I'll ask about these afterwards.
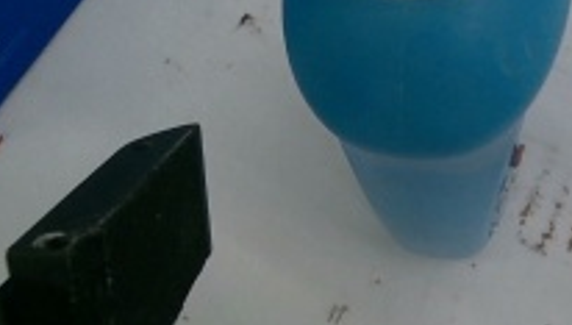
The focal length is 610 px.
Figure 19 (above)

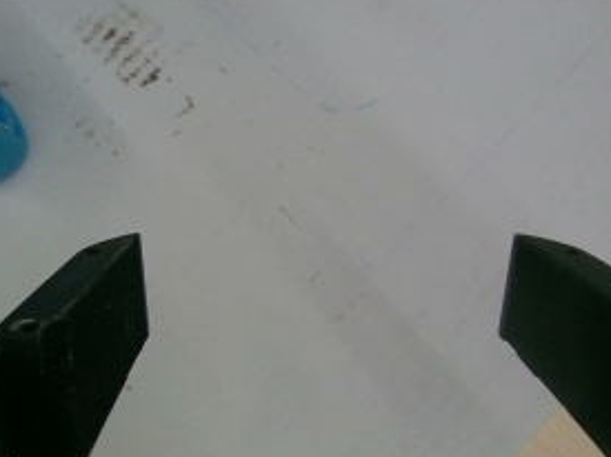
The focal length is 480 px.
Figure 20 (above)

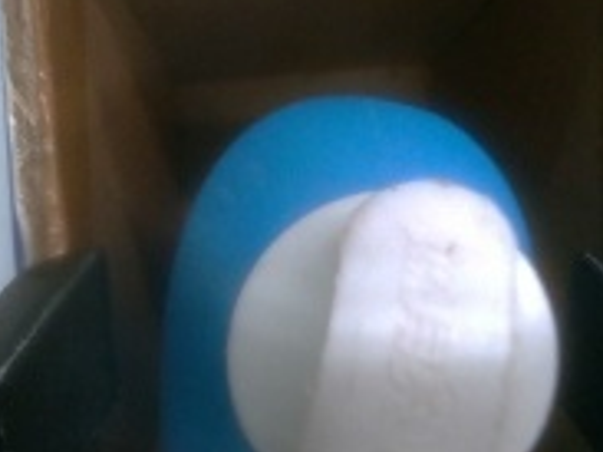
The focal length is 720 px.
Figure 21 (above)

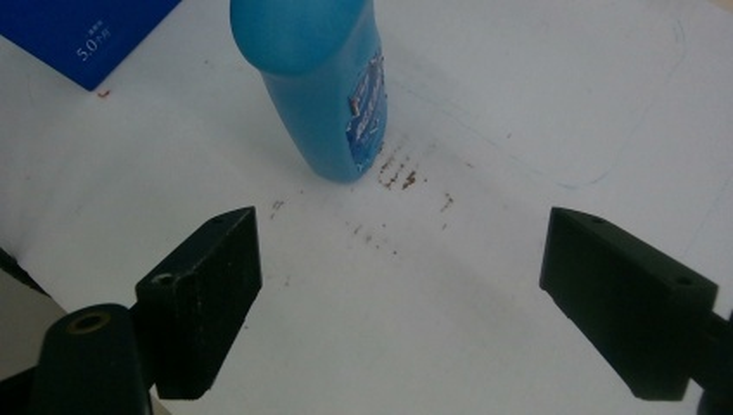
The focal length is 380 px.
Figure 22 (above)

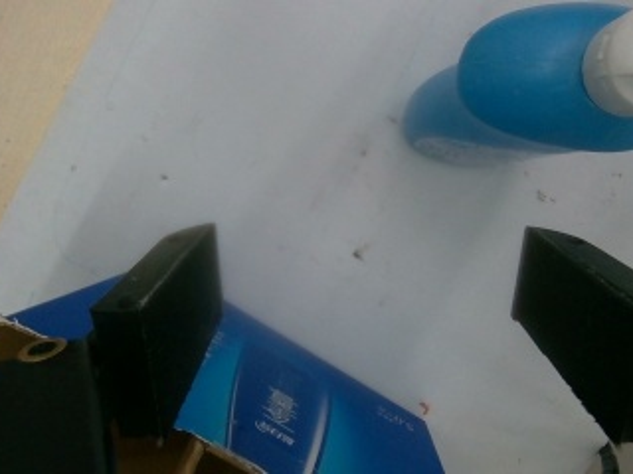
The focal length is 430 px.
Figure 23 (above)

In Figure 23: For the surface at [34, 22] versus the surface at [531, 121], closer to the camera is the surface at [531, 121].
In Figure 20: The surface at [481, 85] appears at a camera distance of 311 mm.
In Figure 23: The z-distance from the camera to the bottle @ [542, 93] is 150 mm.
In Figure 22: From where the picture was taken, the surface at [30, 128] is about 321 mm away.
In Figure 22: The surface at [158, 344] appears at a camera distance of 67 mm.
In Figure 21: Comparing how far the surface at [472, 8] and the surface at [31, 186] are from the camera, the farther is the surface at [472, 8].
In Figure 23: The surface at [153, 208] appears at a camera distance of 326 mm.
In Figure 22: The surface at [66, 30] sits 277 mm from the camera.
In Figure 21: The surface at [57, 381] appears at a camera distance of 76 mm.
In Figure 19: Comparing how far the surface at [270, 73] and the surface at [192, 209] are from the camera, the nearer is the surface at [192, 209].
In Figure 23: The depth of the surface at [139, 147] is 321 mm.
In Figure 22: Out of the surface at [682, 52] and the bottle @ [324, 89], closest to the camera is the bottle @ [324, 89].
